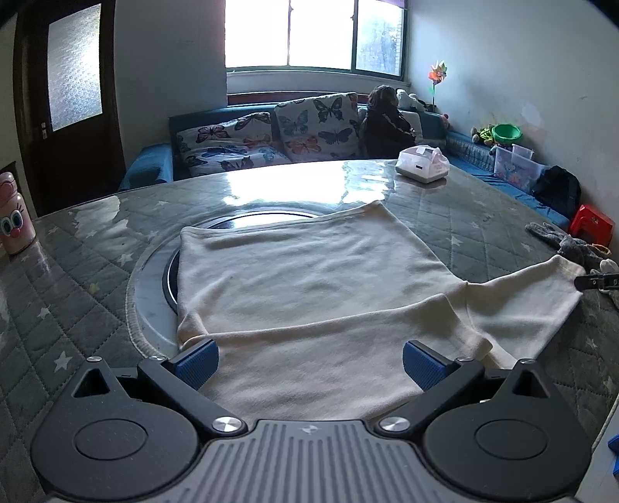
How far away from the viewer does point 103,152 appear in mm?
1537

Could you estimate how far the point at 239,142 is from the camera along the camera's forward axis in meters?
1.605

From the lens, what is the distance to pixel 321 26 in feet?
6.819

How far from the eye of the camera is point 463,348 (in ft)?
0.659

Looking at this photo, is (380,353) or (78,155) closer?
(380,353)

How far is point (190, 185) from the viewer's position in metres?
0.504

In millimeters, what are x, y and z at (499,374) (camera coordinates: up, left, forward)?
(-36, -66, 80)

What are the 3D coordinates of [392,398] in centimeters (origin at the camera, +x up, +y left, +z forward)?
(-8.2, -5.2, 16.8)

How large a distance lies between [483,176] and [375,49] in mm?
1932

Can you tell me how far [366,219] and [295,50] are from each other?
273.8 centimetres

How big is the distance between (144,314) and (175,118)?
5.812ft

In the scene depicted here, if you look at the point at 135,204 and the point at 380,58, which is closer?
the point at 135,204

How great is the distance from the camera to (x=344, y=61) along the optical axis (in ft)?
7.819

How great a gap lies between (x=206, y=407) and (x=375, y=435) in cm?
4.3

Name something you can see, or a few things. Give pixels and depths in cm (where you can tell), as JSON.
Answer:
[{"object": "pink cup", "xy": [14, 216]}, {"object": "cream long-sleeved shirt", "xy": [309, 278], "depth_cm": 28.8}]

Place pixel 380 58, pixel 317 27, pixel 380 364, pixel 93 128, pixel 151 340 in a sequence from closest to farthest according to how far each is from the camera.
pixel 380 364 → pixel 151 340 → pixel 93 128 → pixel 317 27 → pixel 380 58

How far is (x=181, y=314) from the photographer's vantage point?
0.766ft

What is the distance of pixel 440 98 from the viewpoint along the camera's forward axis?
2.288m
